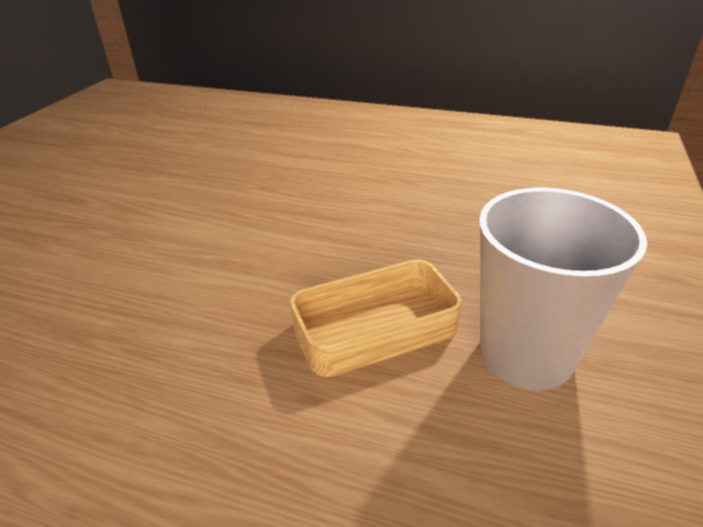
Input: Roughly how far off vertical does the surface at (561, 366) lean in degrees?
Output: ~8°
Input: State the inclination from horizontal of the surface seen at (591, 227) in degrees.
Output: ~82°
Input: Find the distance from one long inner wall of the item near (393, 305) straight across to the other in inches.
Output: ~2 inches
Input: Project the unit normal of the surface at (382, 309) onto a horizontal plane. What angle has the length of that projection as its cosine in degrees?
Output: ~90°
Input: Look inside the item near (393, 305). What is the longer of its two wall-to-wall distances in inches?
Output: ~4 inches
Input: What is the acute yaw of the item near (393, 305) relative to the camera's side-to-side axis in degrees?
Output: ~22°
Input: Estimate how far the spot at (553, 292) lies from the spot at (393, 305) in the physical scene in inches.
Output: ~5 inches
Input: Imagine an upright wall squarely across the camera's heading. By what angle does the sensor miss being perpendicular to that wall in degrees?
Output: ~53°
